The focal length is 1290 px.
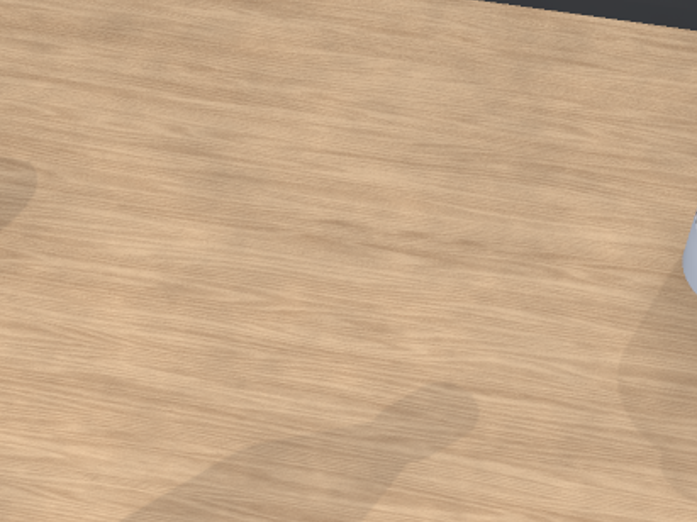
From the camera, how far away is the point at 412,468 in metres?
0.719

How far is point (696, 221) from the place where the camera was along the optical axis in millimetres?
797

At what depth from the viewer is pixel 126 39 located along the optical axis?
0.974 meters

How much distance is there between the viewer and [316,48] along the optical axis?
38.30 inches

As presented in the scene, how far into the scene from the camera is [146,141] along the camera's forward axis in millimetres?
897
